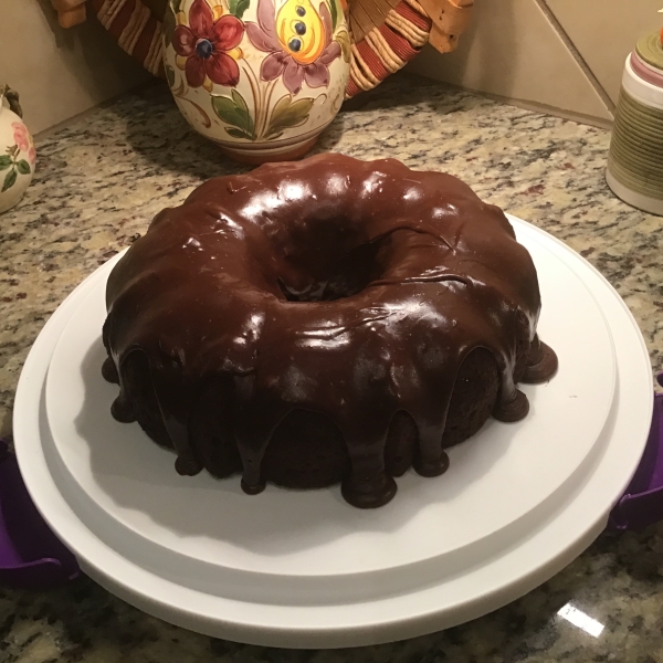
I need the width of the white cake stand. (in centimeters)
31.6
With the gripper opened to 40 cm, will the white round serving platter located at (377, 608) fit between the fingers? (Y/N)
Y
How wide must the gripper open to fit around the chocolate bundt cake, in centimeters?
23.5
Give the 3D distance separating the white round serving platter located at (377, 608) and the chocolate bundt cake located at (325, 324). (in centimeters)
14.6
